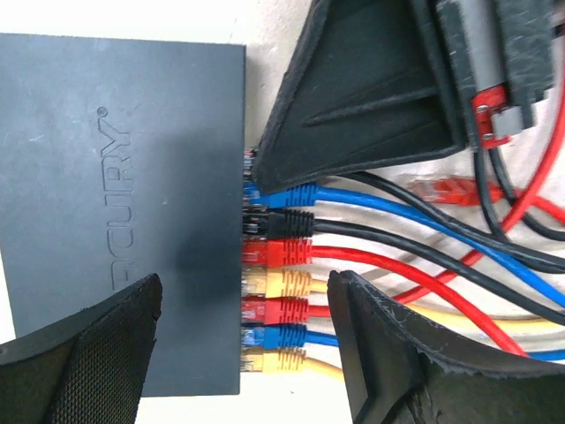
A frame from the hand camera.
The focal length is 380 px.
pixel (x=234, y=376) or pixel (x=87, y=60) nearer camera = pixel (x=87, y=60)
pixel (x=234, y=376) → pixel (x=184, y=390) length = 1.0 inches
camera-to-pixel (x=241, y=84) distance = 5.7 inches
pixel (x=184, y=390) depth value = 7.0 inches
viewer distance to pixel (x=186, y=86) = 5.6 inches
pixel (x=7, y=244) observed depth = 5.9 inches
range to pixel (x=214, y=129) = 5.8 inches
